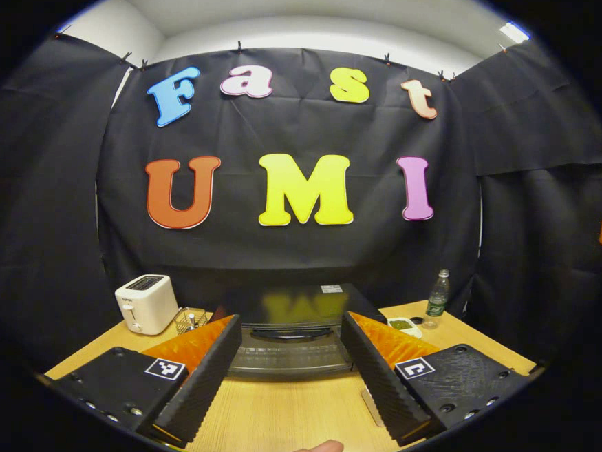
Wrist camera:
What's the as-the-crow-flies distance from point (384, 193) to point (365, 264), in cm? Roughly is fine. Digits only.

30

Estimate the camera's range to point (418, 302). Report lengths in cm. Roughly is fine. Digits only.

68

what depth is point (293, 266) at
Report lengths in cm. Roughly is fine. Digits only.

74

Camera distance of point (451, 258), in cm? Roughly is fine. Digits only.

80

the camera and point (184, 122) more than 30 cm apart?

yes

How far away does point (384, 193) sit from the point where this was shot, in cm? Roughly is fine. Digits only.

77

